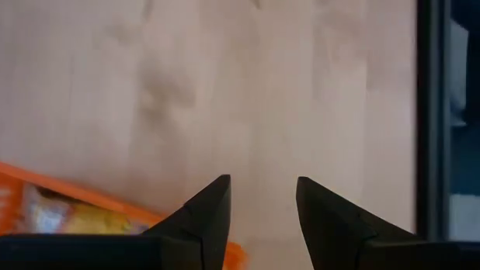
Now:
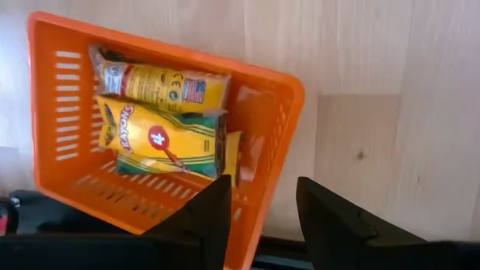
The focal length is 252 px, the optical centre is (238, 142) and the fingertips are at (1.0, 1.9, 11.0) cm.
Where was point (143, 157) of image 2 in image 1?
out of view
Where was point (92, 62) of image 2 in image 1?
[24, 199]
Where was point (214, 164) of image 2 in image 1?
out of view
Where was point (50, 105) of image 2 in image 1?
out of view
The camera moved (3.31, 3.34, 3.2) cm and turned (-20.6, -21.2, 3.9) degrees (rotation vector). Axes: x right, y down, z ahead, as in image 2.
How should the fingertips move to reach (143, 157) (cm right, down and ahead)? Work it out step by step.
Match in image 1: out of view, so can't triangulate
Depth ≈ 16.4 cm
Right of the camera = (x − centre x) × depth ÷ focal length = (143 − 238) × 16.4 ÷ 252 = -6.2 cm
Down from the camera = (y − centre y) × depth ÷ focal length = (157 − 142) × 16.4 ÷ 252 = 1.0 cm
From the fingertips = (right, down, depth) − fingertips = (-6.2, 1.0, 16.4) − (1.0, 1.9, 11.0) = (-7.2, -0.9, 5.4) cm
Between the fingers? no
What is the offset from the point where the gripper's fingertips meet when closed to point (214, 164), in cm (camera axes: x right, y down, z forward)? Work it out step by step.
Match in image 1: out of view, so can't triangulate
Depth ≈ 14.9 cm
Right of the camera = (x − centre x) × depth ÷ focal length = (214 − 238) × 14.9 ÷ 252 = -1.4 cm
Down from the camera = (y − centre y) × depth ÷ focal length = (164 − 142) × 14.9 ÷ 252 = 1.3 cm
From the fingertips = (right, down, depth) − fingertips = (-1.4, 1.3, 14.9) − (1.0, 1.9, 11.0) = (-2.4, -0.6, 3.9) cm
Between the fingers? no
